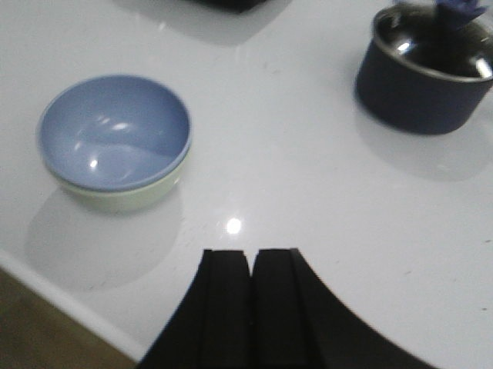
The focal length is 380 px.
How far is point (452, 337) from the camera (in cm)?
32.3
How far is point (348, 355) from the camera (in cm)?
7.1
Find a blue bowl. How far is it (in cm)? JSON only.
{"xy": [113, 134], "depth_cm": 40.5}
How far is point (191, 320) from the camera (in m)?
0.082
